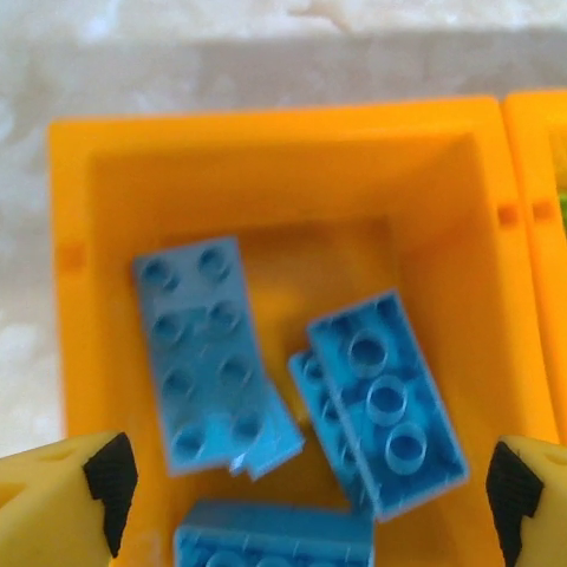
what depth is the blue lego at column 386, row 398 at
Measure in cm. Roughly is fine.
approximately 15cm
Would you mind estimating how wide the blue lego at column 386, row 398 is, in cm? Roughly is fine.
approximately 3cm
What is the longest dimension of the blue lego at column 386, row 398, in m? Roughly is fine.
approximately 0.06m
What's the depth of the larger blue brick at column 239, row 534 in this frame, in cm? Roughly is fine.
approximately 15cm
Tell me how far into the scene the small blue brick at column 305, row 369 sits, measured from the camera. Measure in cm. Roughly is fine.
approximately 16cm
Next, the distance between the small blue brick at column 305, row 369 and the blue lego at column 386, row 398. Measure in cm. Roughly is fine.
approximately 3cm
